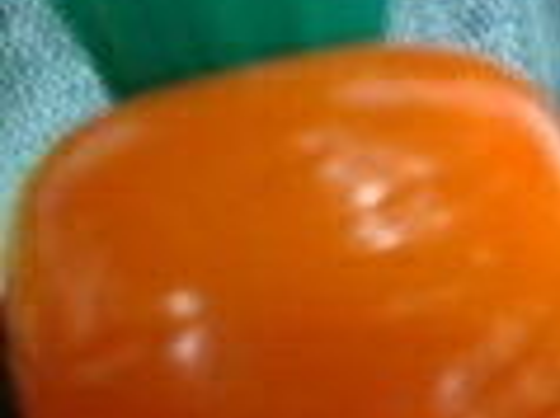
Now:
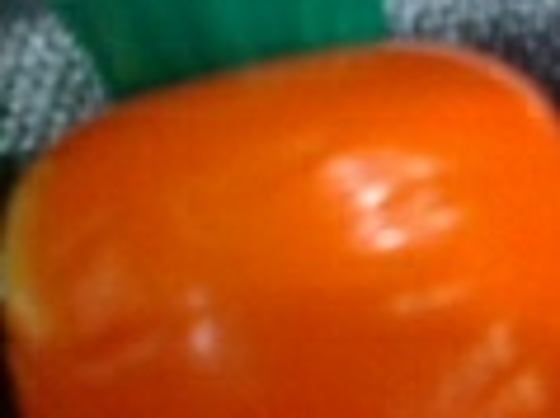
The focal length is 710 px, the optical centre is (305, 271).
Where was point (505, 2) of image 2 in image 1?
out of view
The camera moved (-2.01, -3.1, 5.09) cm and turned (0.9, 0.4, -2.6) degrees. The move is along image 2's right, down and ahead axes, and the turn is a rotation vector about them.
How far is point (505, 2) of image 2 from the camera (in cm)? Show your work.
Same point in image 1: out of view, so can't triangulate
Depth ~ 16.1 cm
